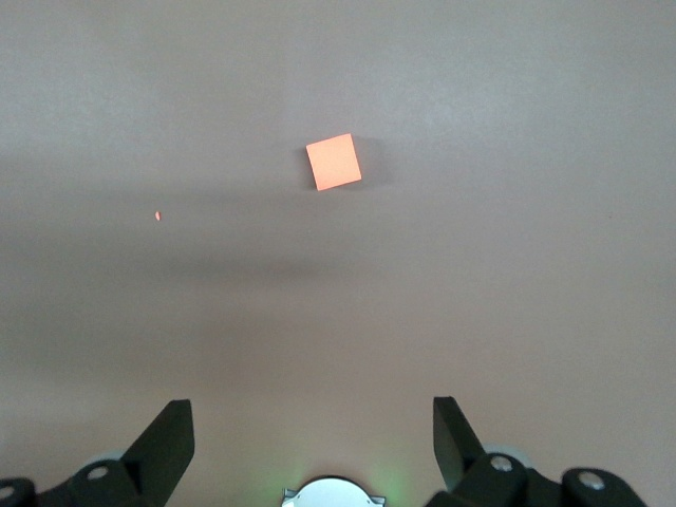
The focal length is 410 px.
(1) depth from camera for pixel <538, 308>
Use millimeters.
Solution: About 624mm.
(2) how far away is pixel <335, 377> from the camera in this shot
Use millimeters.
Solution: About 679mm.
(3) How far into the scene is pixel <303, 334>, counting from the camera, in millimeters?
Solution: About 662mm.
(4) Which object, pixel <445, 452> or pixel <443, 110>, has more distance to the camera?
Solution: Pixel <443, 110>.
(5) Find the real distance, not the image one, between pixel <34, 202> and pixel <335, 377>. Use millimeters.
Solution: About 552mm.
